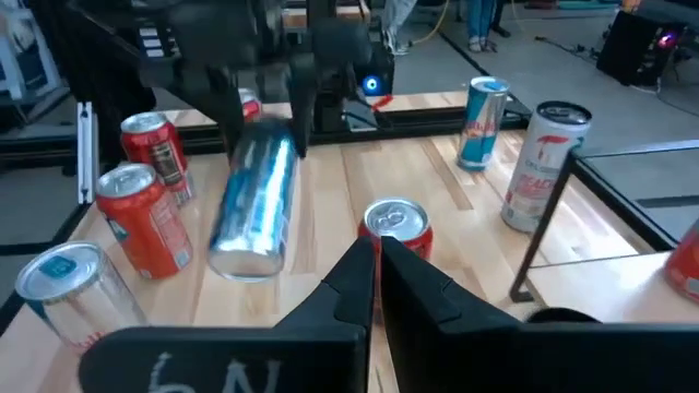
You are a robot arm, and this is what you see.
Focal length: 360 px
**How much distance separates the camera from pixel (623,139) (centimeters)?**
Depth: 210.7 centimeters.

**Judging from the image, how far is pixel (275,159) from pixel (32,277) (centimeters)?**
~18.7 centimeters

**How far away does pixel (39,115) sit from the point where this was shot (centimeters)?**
Somewhere near 234.9 centimeters.

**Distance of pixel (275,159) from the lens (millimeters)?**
The depth is 274 millimeters.

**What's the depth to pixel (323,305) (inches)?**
The camera is 2.6 inches from pixel (323,305).

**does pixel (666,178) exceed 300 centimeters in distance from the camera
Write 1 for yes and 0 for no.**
0

